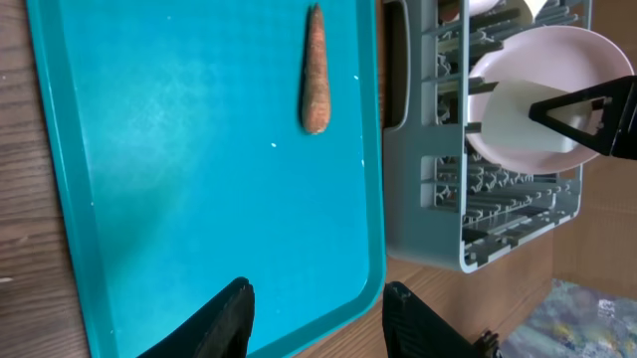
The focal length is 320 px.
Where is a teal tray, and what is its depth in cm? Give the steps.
Location: (211, 197)
Opposite edges: (58, 182), (380, 169)
Apparent size = sqrt((380 - 58)^2 + (182 - 169)^2) = 322 px
Physical size ≈ 30.2 cm
Distance = focal length * physical size / apparent size = 320 * 30.2 / 322 = 30.0 cm
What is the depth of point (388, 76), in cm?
41.1
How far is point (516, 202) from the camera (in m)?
0.568
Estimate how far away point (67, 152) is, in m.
0.207
